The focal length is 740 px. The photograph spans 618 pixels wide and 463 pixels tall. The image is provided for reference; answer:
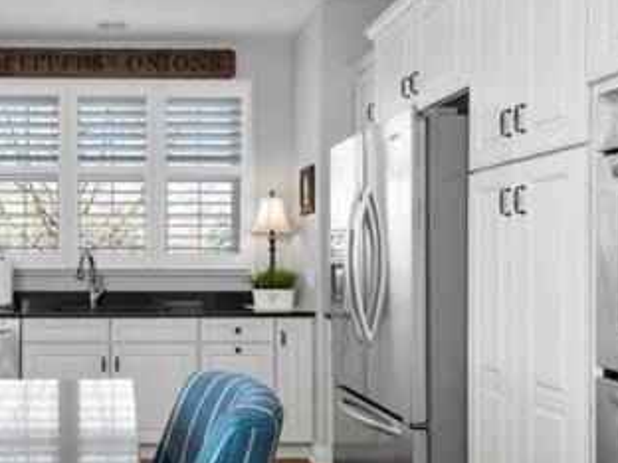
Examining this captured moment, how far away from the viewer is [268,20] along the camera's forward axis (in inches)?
183

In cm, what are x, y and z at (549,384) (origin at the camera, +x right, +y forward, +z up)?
(62, 224, -42)

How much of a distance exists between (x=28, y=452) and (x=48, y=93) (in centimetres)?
400

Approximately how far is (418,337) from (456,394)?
24cm

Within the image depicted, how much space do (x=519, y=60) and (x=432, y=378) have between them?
1.10 m

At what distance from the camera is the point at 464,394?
2793 mm

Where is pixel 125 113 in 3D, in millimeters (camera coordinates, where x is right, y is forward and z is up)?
(-1225, 4810, 790)

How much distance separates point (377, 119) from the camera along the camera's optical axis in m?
3.62

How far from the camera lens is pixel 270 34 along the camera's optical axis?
4975 mm

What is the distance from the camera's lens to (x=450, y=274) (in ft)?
9.15

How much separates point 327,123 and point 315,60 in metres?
0.41

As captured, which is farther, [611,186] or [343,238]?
[343,238]

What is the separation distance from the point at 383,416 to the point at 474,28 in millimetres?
1442

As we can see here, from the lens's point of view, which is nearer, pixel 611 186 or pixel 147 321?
pixel 611 186

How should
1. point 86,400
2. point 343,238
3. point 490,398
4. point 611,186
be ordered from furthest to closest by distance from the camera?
point 343,238
point 490,398
point 611,186
point 86,400

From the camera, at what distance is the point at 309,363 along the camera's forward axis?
14.6ft

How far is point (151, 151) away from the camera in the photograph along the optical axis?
4837mm

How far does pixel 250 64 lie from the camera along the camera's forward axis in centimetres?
503

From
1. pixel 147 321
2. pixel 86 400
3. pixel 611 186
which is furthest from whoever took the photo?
pixel 147 321

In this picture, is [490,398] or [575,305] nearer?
[575,305]

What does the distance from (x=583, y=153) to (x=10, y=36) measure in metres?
3.73

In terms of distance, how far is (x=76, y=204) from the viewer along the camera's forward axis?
4.71 meters

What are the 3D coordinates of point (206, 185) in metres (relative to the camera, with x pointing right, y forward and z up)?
(-0.70, 4.96, 0.31)
